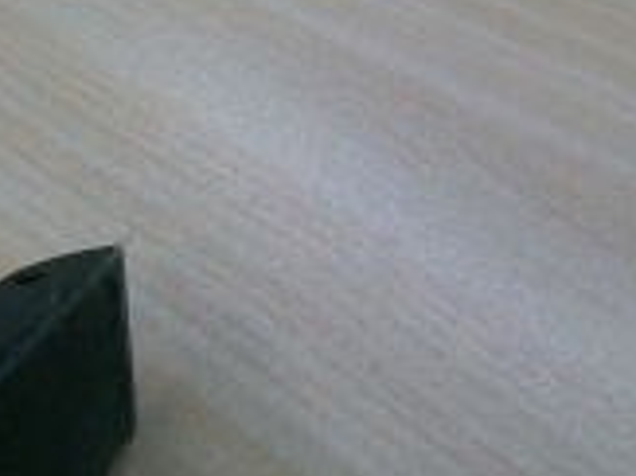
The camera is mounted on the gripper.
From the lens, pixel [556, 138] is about 4.6 inches away.
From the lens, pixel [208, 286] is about 4.4 inches away.
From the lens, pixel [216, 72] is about 5.1 inches away.
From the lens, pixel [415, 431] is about 4.0 inches away.
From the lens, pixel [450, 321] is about 4.2 inches away.
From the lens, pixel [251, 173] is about 4.7 inches away.
